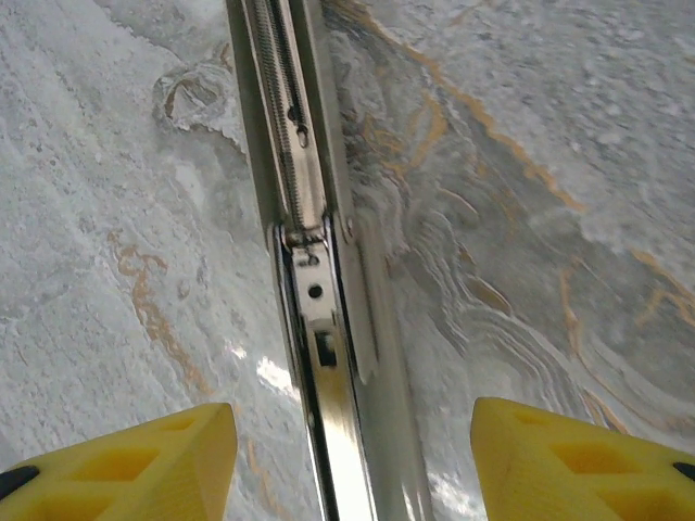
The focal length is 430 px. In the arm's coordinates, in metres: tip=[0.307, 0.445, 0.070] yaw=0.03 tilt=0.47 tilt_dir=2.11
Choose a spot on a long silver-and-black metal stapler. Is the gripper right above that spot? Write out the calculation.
Long silver-and-black metal stapler: at (345, 363)
Where the gripper would land: (383, 372)
Offset right in the picture ≈ -0.009 m
Offset up in the picture ≈ 0.005 m
Picture right, in the arm's axes = (cos(yaw), sin(yaw)) = (cos(0.03), sin(0.03)) = (1.000, 0.030)
Picture up, in the arm's axes = (-sin(yaw), cos(yaw)) = (-0.030, 1.000)
Move = offset right × picture right + offset up × picture up = -0.009 × (1.000, 0.030) + 0.005 × (-0.030, 1.000) = (-0.009, 0.005) m
Goal = tip + move = (0.307, 0.445) + (-0.009, 0.005) = (0.298, 0.450) m
Distance to move = √((-0.009)² + 0.005²) = 0.010 m
Lined up (within 0.02 m)? 0.010 < 0.02, so yes
